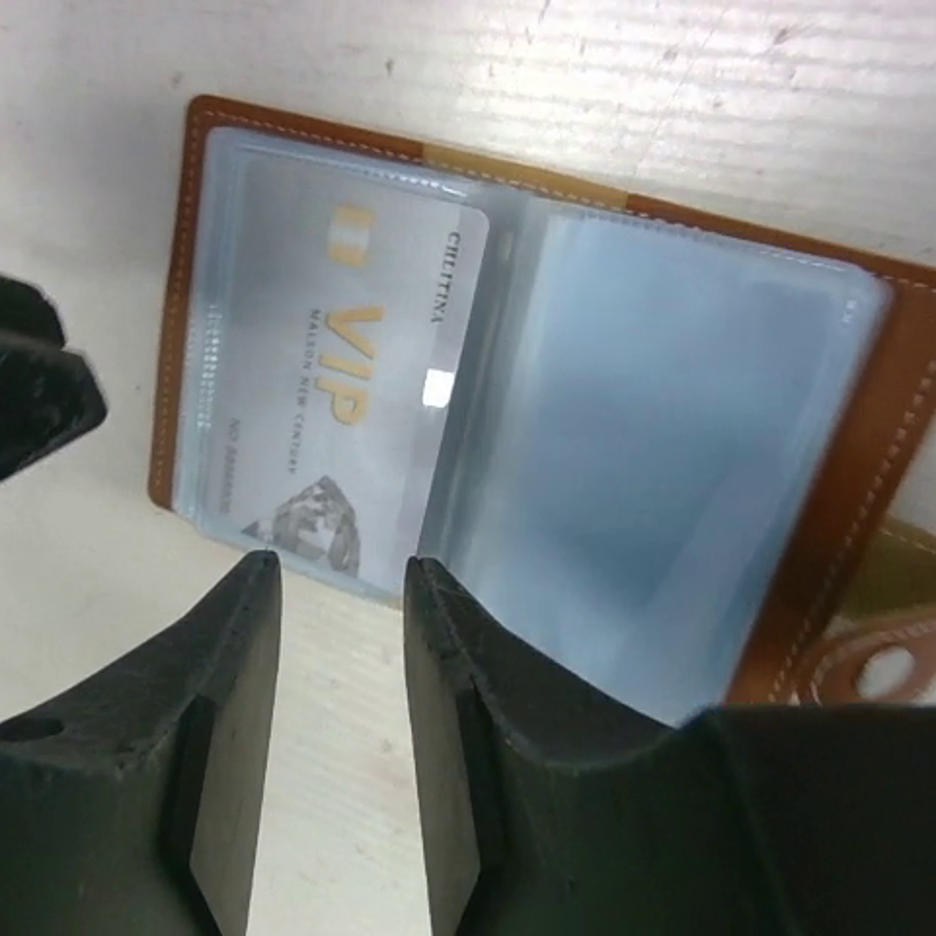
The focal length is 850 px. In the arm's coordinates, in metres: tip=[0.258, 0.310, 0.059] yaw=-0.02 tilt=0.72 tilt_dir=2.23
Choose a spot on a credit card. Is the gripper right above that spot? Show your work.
Credit card: at (353, 262)
Spot straight below the gripper: (430, 499)
Error right in the picture ≈ -0.019 m
Error up in the picture ≈ 0.049 m
Picture right, in the arm's axes = (cos(yaw), sin(yaw)) = (cos(-0.02), sin(-0.02)) = (1.000, -0.020)
Picture up, in the arm's axes = (-sin(yaw), cos(yaw)) = (0.020, 1.000)
Move = error right × picture right + error up × picture up = -0.019 × (1.000, -0.020) + 0.049 × (0.020, 1.000) = (-0.018, 0.049) m
Goal = tip + move = (0.258, 0.310) + (-0.018, 0.049) = (0.240, 0.359) m
Length of the move = √((-0.018)² + 0.049²) = 0.052 m
Lined up (within 0.02 m)? 0.052 ≥ 0.02, so no
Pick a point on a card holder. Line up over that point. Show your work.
Card holder: at (554, 381)
Spot straight below the gripper: (430, 499)
Error right in the picture ≈ 0.023 m
Error up in the picture ≈ 0.027 m
Picture right, in the arm's axes = (cos(yaw), sin(yaw)) = (cos(-0.02), sin(-0.02)) = (1.000, -0.020)
Picture up, in the arm's axes = (-sin(yaw), cos(yaw)) = (0.020, 1.000)
Move = error right × picture right + error up × picture up = 0.023 × (1.000, -0.020) + 0.027 × (0.020, 1.000) = (0.024, 0.027) m
Goal = tip + move = (0.258, 0.310) + (0.024, 0.027) = (0.282, 0.337) m
Length of the move = √(0.024² + 0.027²) = 0.036 m
Already lined up (within 0.02 m)? 0.036 ≥ 0.02, so no
